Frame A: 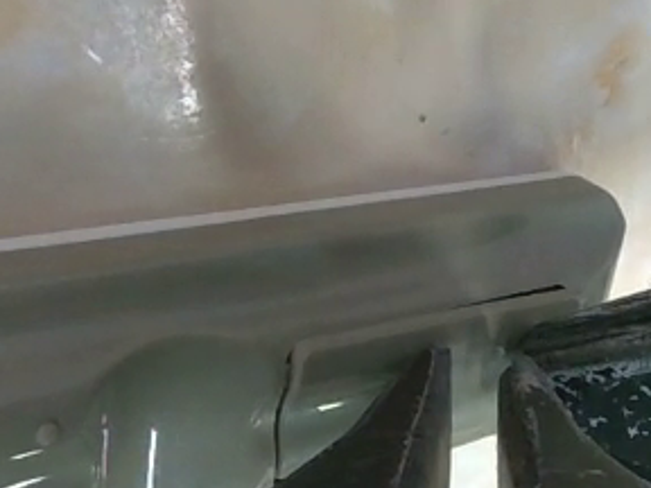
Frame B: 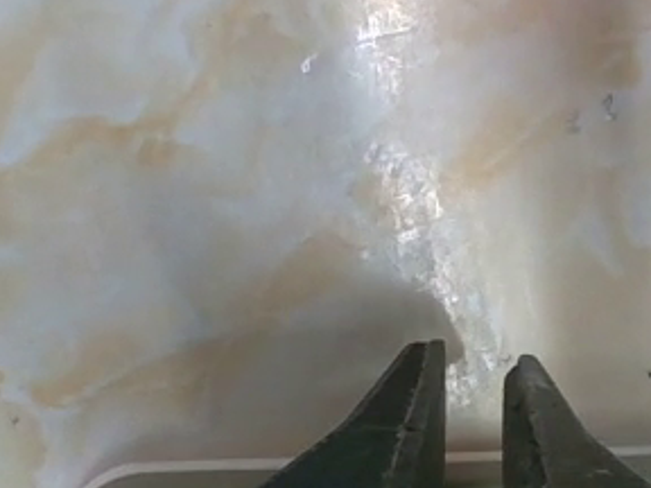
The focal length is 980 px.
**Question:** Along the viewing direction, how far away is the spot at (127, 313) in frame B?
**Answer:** 14.0 cm.

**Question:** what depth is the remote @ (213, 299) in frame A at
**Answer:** 13.1 cm.

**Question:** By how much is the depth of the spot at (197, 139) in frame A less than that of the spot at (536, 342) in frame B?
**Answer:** 2.2 cm.

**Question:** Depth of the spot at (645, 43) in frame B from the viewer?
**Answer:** 15.7 cm.

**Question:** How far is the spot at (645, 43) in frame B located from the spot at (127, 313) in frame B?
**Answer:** 9.2 cm.

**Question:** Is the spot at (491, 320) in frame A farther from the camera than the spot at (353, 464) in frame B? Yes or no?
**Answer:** Yes.

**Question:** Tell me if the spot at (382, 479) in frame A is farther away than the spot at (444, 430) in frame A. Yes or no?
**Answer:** No.

